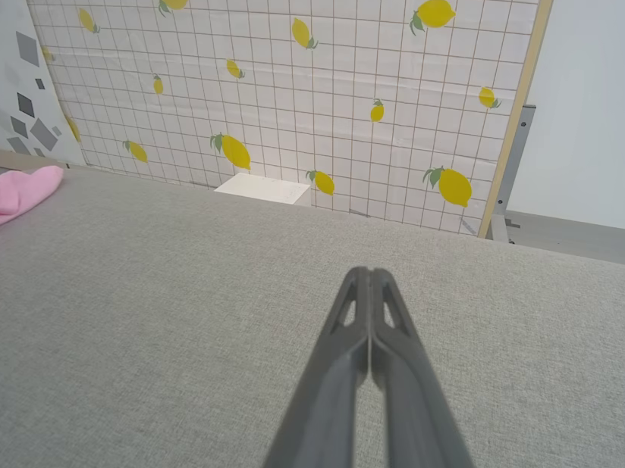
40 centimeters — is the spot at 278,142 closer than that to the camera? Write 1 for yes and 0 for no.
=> 0
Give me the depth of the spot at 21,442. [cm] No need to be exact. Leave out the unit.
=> 23
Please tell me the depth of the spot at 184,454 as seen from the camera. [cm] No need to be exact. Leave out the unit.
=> 22
